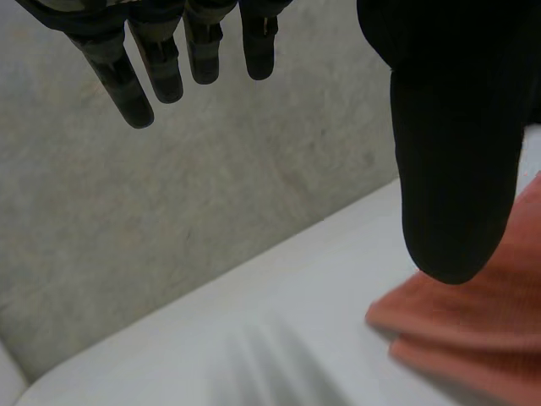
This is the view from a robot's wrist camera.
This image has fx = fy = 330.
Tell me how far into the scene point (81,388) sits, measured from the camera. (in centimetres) 45.0 centimetres
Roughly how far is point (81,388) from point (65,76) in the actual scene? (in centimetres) 50.1 centimetres
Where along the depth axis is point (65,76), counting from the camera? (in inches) 22.5 inches
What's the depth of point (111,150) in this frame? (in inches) 23.6 inches
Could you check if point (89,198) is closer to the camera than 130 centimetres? yes
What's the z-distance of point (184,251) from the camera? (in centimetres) 64.2 centimetres
